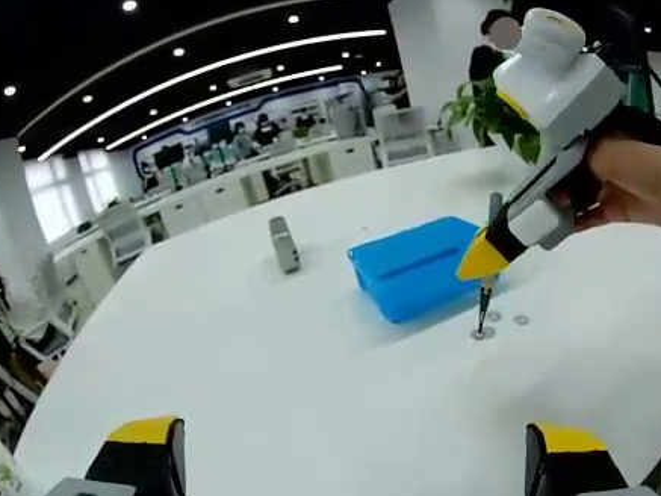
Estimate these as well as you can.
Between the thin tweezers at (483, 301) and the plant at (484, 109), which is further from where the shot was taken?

The plant, by depth.

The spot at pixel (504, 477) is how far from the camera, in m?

Looks like 0.15 metres.

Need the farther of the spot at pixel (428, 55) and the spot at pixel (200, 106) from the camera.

The spot at pixel (200, 106) lies farther out.

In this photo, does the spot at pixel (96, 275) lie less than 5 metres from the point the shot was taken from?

yes

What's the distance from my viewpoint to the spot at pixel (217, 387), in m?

Looks like 0.31 metres.

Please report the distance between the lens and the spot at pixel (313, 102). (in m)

Close to 5.07 metres.

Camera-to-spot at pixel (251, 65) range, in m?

The depth is 4.62 metres.

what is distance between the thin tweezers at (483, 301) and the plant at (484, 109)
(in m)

Just about 0.61 metres.

